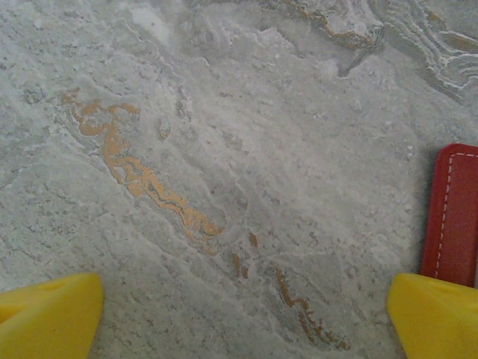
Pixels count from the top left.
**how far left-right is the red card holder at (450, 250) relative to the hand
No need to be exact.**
Right 62 mm

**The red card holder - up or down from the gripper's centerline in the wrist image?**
Up

